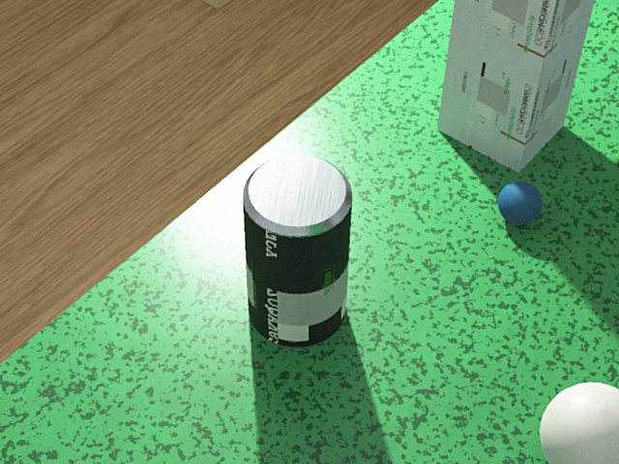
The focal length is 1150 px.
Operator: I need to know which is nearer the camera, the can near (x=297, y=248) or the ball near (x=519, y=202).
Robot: the can
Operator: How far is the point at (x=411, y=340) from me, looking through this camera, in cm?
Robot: 76.4 cm
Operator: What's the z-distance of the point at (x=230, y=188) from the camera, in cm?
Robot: 85.1 cm
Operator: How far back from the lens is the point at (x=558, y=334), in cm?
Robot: 76.8 cm
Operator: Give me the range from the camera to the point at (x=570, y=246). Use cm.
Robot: 81.8 cm
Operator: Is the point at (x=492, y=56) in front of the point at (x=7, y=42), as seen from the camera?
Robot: yep
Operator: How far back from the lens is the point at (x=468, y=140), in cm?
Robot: 87.7 cm
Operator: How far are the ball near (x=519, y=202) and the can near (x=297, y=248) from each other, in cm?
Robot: 20.5 cm
